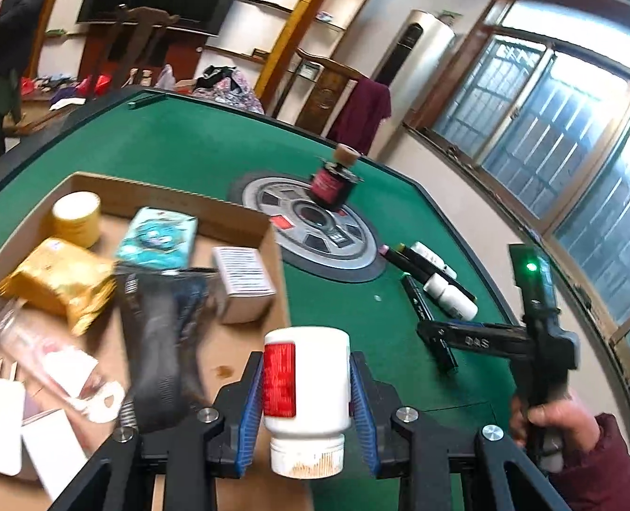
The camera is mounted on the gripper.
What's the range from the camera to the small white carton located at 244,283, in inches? 7.5in
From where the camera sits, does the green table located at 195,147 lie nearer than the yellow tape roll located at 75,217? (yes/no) No
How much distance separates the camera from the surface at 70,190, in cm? 18.4cm
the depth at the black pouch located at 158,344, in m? 0.115m
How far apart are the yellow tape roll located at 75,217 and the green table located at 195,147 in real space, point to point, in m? 0.277m
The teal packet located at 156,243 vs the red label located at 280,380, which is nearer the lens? The red label
